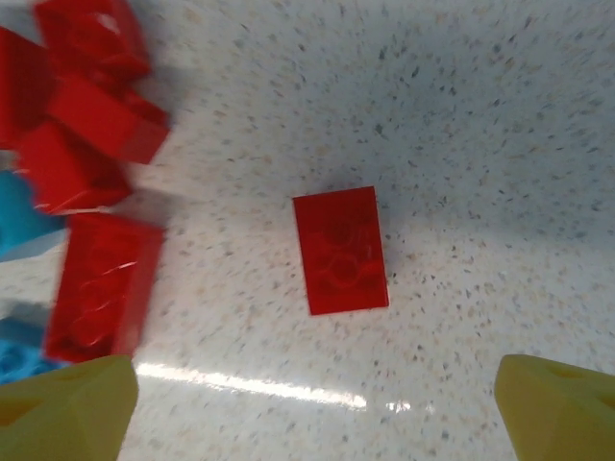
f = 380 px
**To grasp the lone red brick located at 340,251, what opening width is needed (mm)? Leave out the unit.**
32

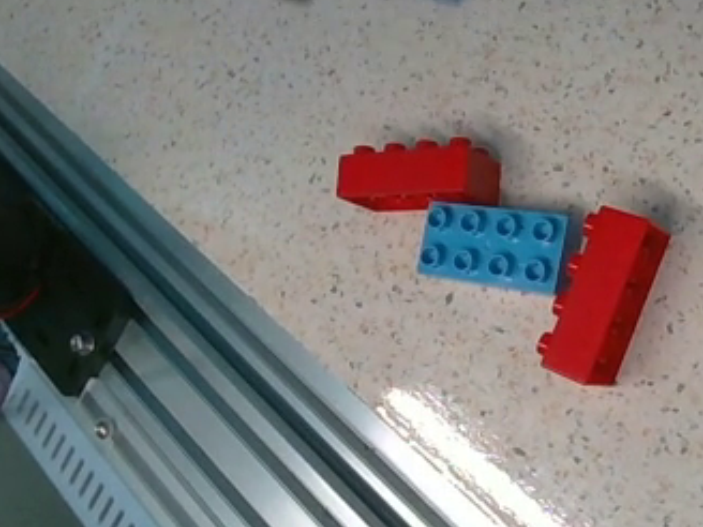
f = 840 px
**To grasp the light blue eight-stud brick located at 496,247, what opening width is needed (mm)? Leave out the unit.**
31

